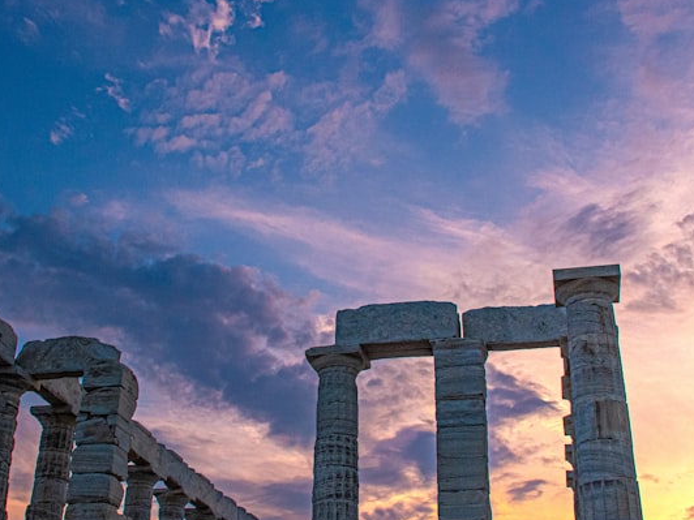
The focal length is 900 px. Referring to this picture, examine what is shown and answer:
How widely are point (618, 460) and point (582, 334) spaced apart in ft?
10.1

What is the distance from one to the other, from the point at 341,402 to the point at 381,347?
182 cm

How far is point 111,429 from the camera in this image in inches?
952

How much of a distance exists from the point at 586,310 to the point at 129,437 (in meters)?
13.5

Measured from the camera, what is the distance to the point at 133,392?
1002 inches

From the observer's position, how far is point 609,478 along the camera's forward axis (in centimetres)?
1995

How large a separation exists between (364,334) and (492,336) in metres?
3.37

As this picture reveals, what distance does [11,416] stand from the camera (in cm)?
2707

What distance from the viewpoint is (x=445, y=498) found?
72.8ft

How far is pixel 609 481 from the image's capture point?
1992 centimetres

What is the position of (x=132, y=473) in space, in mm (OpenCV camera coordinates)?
(-7767, 7759, 32418)

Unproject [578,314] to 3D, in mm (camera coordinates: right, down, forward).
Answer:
(5584, 1330, 21785)

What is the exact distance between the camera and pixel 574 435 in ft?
71.0

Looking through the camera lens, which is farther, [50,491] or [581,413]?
[50,491]

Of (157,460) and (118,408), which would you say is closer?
(118,408)

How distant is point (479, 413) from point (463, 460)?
126 centimetres

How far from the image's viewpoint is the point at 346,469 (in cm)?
2327

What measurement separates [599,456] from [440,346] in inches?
198

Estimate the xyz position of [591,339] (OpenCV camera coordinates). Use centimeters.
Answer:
(579, 189, 2140)

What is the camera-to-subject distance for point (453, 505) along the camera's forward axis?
22.0 meters

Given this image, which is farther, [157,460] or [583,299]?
[157,460]
